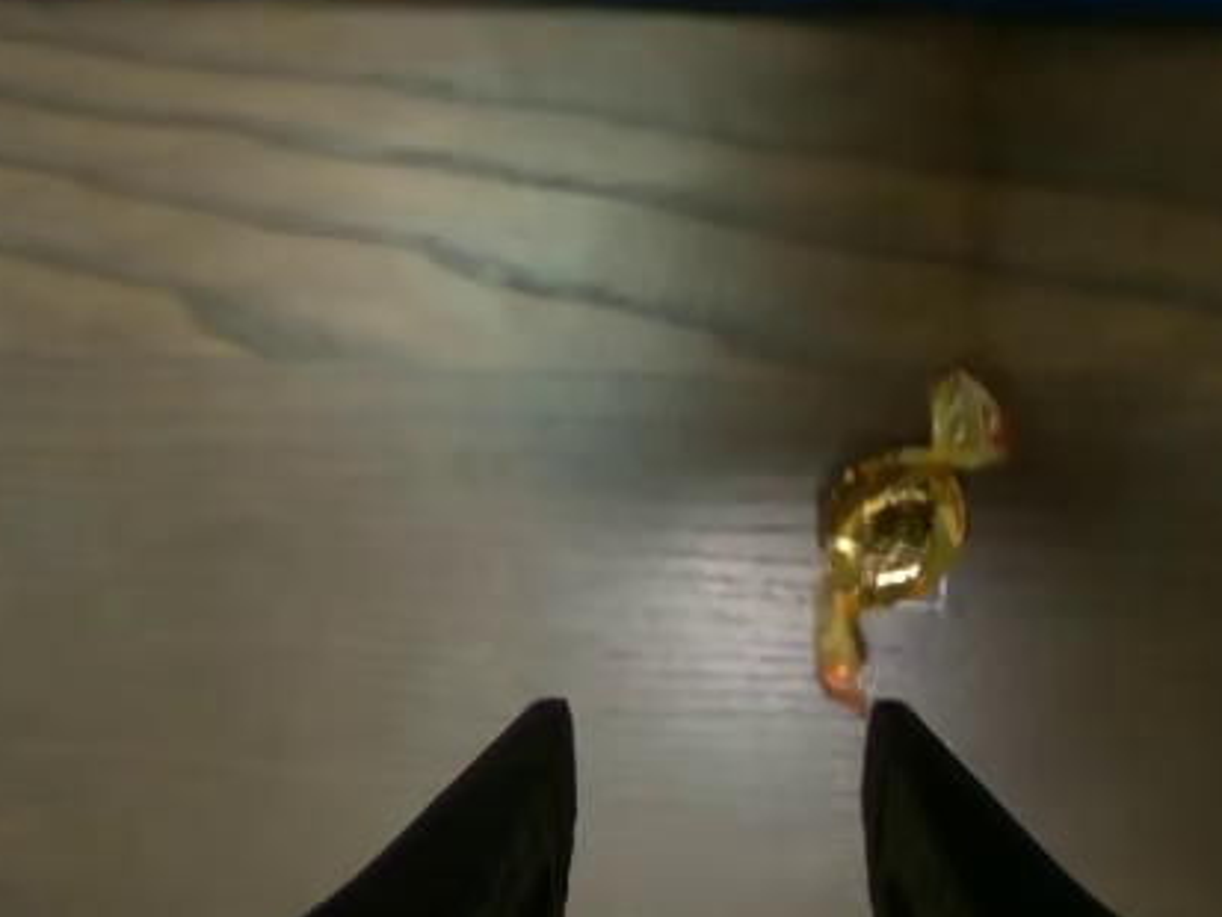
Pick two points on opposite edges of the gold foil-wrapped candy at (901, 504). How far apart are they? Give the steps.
True span ≈ 5.3 cm
Edge pixels: (816, 655), (973, 380)
Span in the image = √((973 - 816)² + (655 - 380)²) = 317 px
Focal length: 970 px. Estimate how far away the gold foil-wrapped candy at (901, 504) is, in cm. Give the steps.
Depth = focal length · true span / span in the image = 970 · 5.3 / 317 = 16.2 cm
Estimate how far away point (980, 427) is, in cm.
15.2
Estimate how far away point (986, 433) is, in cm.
15.3
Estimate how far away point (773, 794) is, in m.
0.18
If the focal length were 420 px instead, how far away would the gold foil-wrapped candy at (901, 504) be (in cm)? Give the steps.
Depth = focal length · true span / span in the image = 420 · 5.3 / 317 = 7.0 cm
